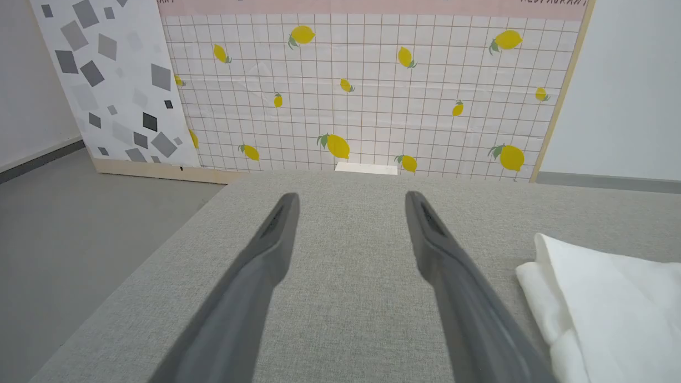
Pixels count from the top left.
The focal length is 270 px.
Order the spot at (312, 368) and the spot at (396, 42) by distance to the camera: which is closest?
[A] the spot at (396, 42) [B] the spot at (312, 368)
[B]
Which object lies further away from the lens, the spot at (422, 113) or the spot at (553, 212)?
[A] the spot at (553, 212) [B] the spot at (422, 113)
[B]
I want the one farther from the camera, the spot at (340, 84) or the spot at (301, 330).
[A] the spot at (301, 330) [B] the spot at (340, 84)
[B]
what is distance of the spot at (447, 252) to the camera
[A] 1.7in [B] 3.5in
[B]
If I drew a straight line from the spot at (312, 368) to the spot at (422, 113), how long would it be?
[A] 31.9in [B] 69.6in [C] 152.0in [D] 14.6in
[A]
